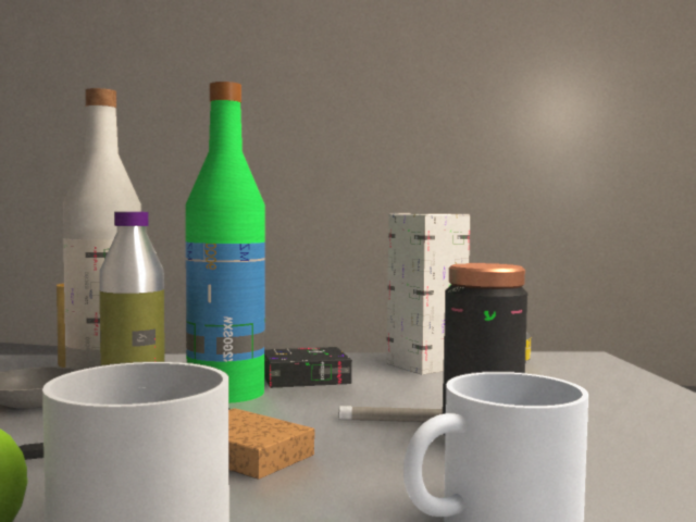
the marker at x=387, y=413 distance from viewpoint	0.60 m
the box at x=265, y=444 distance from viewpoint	0.48 m
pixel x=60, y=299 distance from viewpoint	0.78 m
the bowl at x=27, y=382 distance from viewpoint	0.68 m
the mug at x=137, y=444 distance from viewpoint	0.32 m
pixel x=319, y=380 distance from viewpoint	0.72 m
